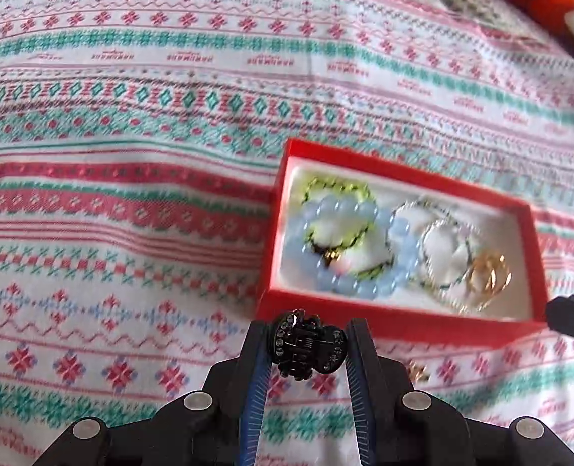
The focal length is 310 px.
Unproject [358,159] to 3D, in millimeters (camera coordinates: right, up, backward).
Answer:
(45, 47, -226)

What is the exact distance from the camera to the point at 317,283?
0.197 meters

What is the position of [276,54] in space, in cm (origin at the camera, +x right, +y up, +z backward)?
(-1.2, 16.8, -31.6)

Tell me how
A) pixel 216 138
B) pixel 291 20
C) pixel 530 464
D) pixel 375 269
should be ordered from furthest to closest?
pixel 291 20, pixel 216 138, pixel 375 269, pixel 530 464

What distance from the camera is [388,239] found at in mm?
220

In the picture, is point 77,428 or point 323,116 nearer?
point 77,428

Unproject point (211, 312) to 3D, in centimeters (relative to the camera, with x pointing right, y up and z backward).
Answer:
(-4.6, -4.8, -21.3)

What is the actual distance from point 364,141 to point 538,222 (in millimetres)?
197

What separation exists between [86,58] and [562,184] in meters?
0.533

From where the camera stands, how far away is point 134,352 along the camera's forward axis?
185mm

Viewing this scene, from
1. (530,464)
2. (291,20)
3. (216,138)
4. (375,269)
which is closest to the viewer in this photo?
(530,464)

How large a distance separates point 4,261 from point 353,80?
0.325 m

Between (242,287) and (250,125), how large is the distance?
0.414 feet

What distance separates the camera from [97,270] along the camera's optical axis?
195 mm

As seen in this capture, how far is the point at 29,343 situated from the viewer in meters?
0.164

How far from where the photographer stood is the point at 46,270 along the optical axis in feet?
0.606

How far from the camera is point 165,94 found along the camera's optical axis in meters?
0.265

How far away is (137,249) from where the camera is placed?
0.216 meters

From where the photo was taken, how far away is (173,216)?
231mm

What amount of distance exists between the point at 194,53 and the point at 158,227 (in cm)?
17.7

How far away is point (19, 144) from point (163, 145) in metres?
0.122

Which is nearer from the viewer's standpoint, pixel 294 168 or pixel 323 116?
pixel 294 168
